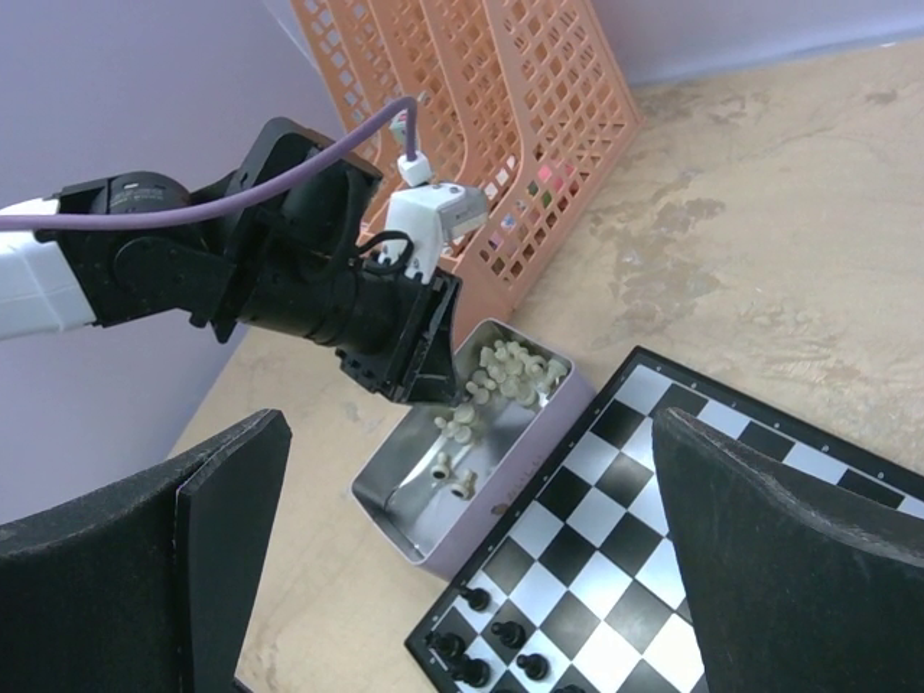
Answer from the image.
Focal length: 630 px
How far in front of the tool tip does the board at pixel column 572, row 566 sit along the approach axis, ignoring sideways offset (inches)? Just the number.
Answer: 2.7
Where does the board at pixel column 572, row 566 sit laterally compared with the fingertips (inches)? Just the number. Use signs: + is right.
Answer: 2.6
